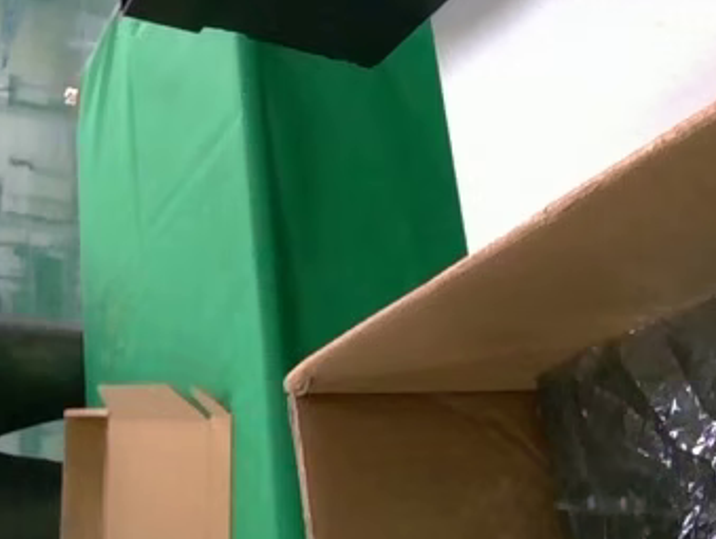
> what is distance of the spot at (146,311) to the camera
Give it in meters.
Approximately 1.016 meters
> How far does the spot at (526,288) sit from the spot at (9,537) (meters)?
Approximately 1.093 meters
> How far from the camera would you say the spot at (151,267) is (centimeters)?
Approximately 101.2 centimeters
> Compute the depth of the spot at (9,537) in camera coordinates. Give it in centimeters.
Approximately 112.9 centimeters
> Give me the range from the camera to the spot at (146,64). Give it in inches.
Approximately 42.6 inches
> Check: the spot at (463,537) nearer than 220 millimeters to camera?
No
